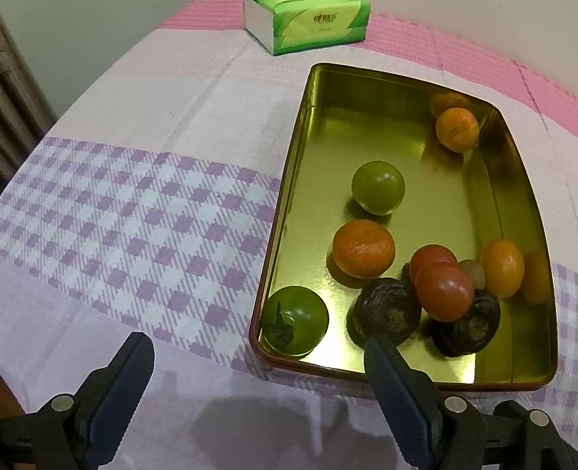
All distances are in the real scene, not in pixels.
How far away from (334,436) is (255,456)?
0.045m

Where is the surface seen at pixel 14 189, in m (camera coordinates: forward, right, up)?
(0.236, -0.272, 0.050)

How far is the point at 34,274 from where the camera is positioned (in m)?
0.194

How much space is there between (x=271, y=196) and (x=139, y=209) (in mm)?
99

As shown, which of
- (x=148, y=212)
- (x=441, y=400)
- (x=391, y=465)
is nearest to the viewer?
(x=441, y=400)

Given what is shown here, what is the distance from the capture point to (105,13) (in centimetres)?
50.7

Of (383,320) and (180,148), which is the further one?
(180,148)

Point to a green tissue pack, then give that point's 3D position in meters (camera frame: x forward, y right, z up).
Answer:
(306, 18), at (0.308, 0.026, 0.245)

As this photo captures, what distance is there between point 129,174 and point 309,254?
0.161 m

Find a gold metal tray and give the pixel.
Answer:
[298, 166]

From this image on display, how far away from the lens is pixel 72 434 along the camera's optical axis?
5.6 cm

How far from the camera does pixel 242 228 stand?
218 mm

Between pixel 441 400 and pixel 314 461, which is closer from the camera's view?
pixel 441 400

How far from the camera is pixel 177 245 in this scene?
21.1 cm

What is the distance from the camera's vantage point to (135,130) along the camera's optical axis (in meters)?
0.270

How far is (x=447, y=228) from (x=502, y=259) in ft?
0.172

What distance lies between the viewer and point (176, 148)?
0.257 m

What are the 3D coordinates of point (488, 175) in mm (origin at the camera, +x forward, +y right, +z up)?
(252, 183, 55)

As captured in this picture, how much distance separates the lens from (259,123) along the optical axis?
0.273m
